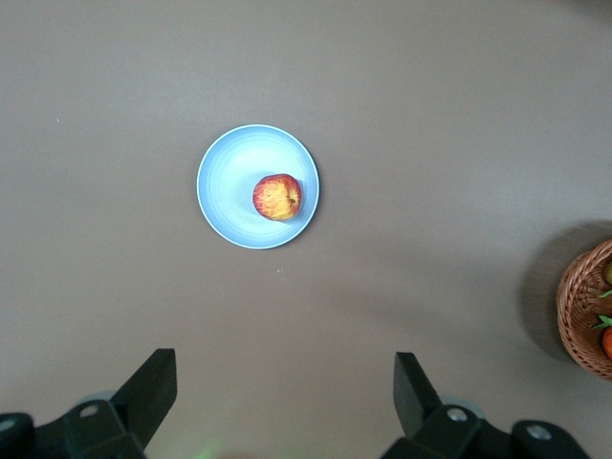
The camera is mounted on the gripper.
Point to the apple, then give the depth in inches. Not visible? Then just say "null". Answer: 276,198, 21.6 in
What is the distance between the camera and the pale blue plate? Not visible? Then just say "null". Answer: Approximately 24.4 in.
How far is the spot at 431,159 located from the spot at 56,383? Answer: They're about 31.4 in apart.
